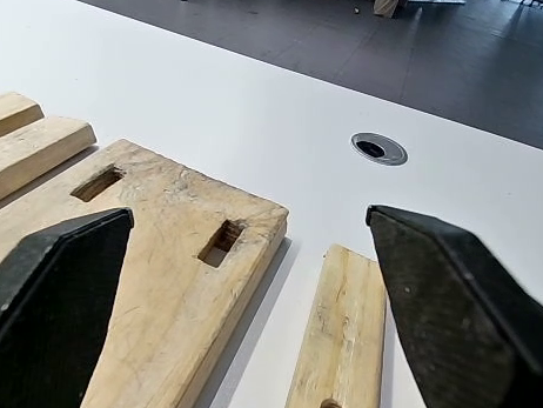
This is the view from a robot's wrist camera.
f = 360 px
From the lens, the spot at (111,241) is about 85 mm away.
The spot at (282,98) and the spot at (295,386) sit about 338 mm from each other.
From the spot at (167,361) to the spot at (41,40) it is 444 mm.
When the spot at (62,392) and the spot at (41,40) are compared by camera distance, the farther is the spot at (41,40).
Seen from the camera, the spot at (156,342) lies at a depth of 153 mm.
